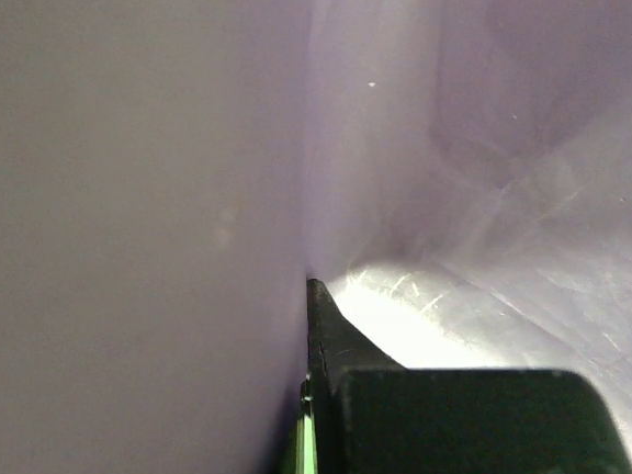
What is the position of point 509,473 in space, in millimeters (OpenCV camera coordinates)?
(13, 16, 29)

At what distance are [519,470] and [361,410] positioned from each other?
1.1 centimetres

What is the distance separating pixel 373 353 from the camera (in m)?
0.09

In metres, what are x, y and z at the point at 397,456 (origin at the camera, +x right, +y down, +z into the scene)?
(0.006, 0.015, 0.030)

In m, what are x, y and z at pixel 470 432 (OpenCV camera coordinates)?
(0.011, 0.014, 0.031)

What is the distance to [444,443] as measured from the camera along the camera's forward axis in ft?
0.10

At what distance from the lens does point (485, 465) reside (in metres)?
0.03

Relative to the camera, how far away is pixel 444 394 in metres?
0.03

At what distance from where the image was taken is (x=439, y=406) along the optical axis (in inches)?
1.25

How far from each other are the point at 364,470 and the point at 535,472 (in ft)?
0.04

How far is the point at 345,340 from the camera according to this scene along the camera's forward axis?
0.295ft

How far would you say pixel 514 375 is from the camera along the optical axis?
1.34 inches

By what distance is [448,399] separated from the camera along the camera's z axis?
32 millimetres

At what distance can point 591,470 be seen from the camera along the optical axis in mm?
29
